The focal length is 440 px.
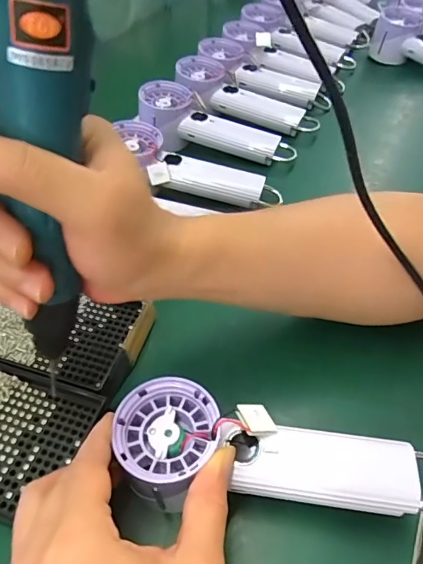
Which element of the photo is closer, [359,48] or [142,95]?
[142,95]

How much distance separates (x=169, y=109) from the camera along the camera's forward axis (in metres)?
0.51

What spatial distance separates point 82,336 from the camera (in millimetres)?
349

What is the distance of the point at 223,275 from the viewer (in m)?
0.26

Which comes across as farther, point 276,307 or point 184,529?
point 276,307

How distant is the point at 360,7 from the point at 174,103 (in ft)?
1.64

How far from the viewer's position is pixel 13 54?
161mm

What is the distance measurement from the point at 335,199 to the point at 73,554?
0.851 feet

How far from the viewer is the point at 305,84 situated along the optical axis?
60.9 cm

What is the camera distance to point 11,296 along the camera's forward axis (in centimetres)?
21.4

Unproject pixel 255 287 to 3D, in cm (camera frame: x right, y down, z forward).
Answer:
(2.8, 0.3, 27.9)

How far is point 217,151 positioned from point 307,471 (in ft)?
1.28

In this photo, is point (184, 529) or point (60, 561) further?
point (184, 529)

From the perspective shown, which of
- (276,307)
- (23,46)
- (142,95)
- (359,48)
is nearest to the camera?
(23,46)

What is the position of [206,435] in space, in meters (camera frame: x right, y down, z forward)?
(-0.003, 0.090, 0.256)

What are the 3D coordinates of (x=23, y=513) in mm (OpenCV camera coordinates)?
(-98, 120, 228)

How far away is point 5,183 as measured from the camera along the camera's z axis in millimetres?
172

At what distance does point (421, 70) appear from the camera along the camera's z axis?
668 mm

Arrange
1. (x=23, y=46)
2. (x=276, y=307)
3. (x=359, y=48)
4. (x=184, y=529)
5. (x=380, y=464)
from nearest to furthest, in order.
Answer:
1. (x=23, y=46)
2. (x=184, y=529)
3. (x=380, y=464)
4. (x=276, y=307)
5. (x=359, y=48)

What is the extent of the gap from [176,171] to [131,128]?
75 mm

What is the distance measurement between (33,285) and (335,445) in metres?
0.19

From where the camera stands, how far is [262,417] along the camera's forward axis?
266mm

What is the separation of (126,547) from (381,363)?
9.58 inches
